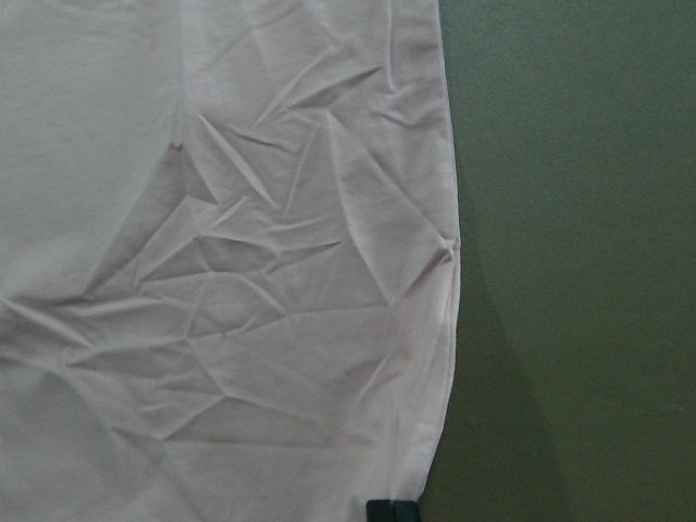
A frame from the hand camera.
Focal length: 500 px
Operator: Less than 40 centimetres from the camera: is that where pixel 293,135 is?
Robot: Yes.
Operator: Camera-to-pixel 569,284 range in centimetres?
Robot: 19.2
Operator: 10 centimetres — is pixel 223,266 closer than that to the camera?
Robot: No.
